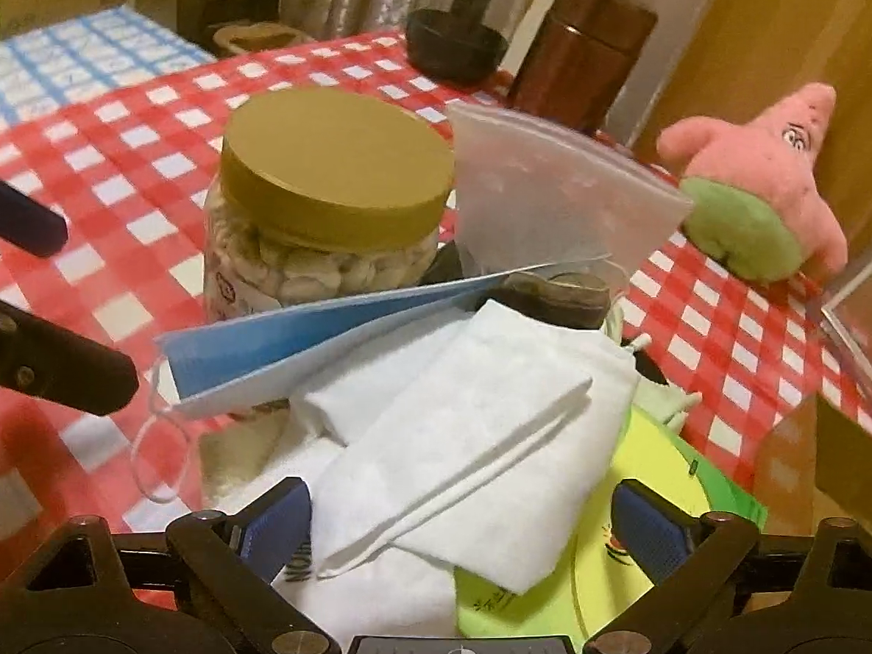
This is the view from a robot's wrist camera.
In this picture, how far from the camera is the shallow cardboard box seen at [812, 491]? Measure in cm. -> Approximately 24.6 centimeters
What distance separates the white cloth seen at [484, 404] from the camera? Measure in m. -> Approximately 0.158 meters
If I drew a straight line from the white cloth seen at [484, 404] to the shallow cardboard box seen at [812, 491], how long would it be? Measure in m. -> Approximately 0.211 meters
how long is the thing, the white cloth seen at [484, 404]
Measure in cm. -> Approximately 9.2 centimeters
